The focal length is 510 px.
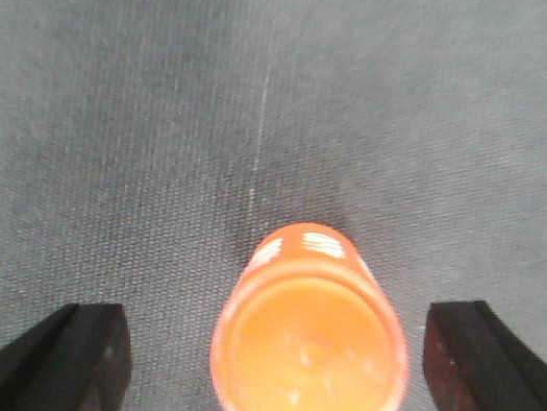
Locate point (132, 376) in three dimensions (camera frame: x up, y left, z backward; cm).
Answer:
(-6.6, 5.4, -20.1)

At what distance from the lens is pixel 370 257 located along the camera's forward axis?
0.626 ft

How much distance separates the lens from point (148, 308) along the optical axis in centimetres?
19.8

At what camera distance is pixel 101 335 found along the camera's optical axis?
3.72 inches

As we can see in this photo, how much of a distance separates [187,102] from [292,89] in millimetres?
40

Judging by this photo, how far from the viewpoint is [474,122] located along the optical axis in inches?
7.23

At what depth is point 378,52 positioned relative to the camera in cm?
18.5

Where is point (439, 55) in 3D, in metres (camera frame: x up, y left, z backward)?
(0.053, -0.059, -0.183)

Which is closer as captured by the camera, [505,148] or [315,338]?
[315,338]

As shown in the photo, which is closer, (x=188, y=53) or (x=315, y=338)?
(x=315, y=338)

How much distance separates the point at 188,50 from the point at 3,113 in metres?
0.076

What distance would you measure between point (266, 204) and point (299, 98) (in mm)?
41

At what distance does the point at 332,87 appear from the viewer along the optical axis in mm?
187

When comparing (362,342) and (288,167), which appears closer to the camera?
(362,342)

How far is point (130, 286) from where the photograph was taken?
19.8cm

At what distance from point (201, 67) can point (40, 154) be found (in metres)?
0.071

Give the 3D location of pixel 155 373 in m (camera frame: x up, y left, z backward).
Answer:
(-0.065, 0.045, -0.201)

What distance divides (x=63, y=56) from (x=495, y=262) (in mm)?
177

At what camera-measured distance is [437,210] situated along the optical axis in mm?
187

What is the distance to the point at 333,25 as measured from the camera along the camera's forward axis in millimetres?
185
